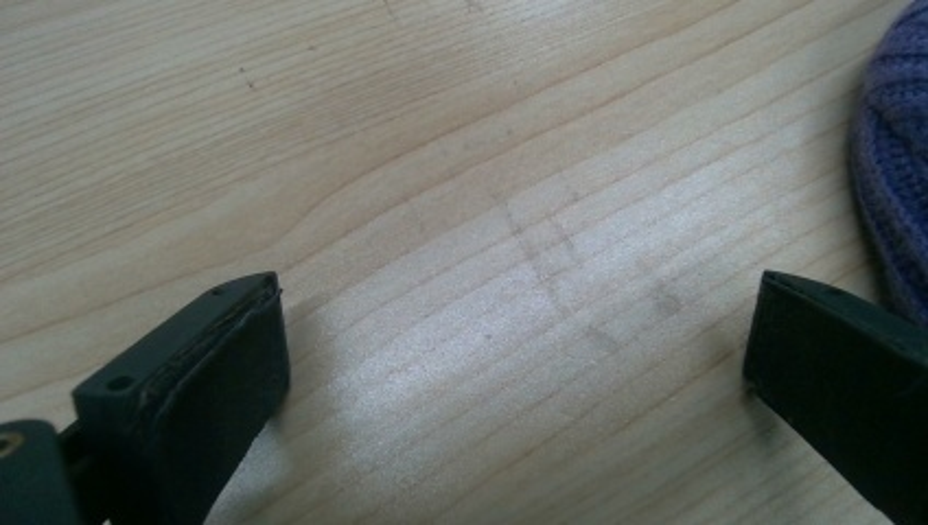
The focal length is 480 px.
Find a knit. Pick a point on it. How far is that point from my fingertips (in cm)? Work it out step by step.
Where the fingertips would meet: at (505, 294), depth ≈ 11.4 cm
Knit: at (891, 123), depth ≈ 10.8 cm
Ahead = object depth - fingertip depth = 10.8 - 11.4 = -0.6 cm
Right of the fingertips ≈ 8.8 cm
Down from the fingertips ≈ -3.9 cm
Total distance = √(ahead² + right² + down²) = √((-0.6)² + 8.8² + (-3.9)²) = 9.6 cm
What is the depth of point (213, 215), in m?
0.112
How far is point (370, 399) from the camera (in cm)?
9.8
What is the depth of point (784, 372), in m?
0.077
